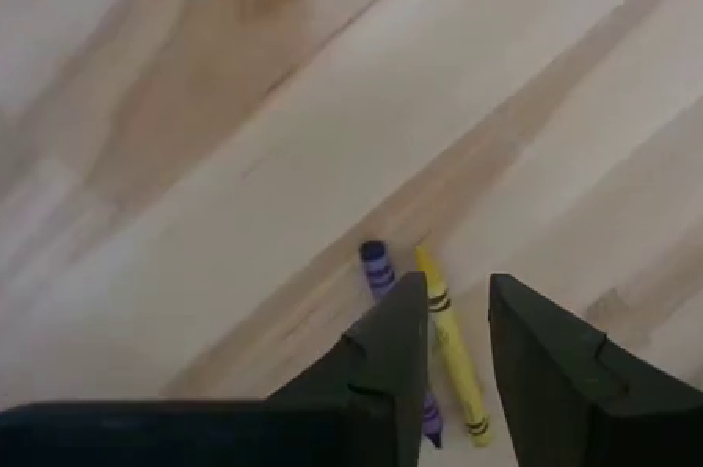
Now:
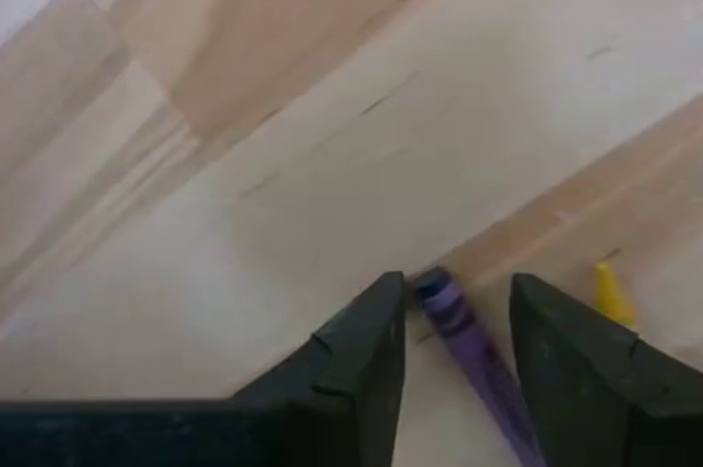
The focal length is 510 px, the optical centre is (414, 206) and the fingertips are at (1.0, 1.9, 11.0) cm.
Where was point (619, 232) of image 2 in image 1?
[427, 222]
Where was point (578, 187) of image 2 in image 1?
[397, 199]
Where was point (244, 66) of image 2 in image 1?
[145, 151]
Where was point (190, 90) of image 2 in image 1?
[102, 172]
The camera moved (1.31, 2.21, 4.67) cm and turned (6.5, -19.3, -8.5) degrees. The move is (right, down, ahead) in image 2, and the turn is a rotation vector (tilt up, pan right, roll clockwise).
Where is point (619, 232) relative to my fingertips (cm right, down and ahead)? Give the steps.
Match in image 1: (427, 222)
Lens distortion: small
Corrected for the turn = (427, 222) rotated by (-6.5, 19.3, 8.5) degrees = (601, 299)
Shift in y = 299 - 232 = 67 px
Pixels from centre = 299 - 206 = 93 px
Depth = (focal length * move down - pixels from centre * move ahead) / shift = (510 * 2.21 - 93 * 4.67) / 67 = (1127.1 - 434.31) / 67 = 692.79 / 67 = 10.3 cm
Right of the camera = (x - centre x) * depth / focal length = (619 - 414) * 10.3 / 510 = 4.1 cm
Down from the camera = (y - centre y) * depth / focal length = (232 - 206) * 10.3 / 510 = 0.5 cm
From the fingertips = (right, down, depth) - fingertips = (4.1, 0.5, 10.3) - (1.0, 1.9, 11.0) = (3.1, -1.4, -0.7) cm
Is that point where the fingertips would close? maybe
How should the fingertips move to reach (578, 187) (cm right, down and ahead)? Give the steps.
Match in image 1: (397, 199)
Lens distortion: small
Corrected for the turn = (397, 199) rotated by (-6.5, 19.3, 8.5) degrees = (570, 269)
Shift in y = 269 - 187 = 82 px
Pixels from centre = 269 - 206 = 63 px
Depth = (focal length * move down - pixels from centre * move ahead) / shift = (510 * 2.21 - 63 * 4.67) / 82 = (1127.1 - 294.21) / 82 = 832.89 / 82 = 10.2 cm
Right of the camera = (x - centre x) * depth / focal length = (578 - 414) * 10.2 / 510 = 3.3 cm
Down from the camera = (y - centre y) * depth / focal length = (187 - 206) * 10.2 / 510 = -0.4 cm
From the fingertips = (right, down, depth) - fingertips = (3.3, -0.4, 10.2) - (1.0, 1.9, 11.0) = (2.3, -2.3, -0.8) cm
Is that point where the fingertips would close? no
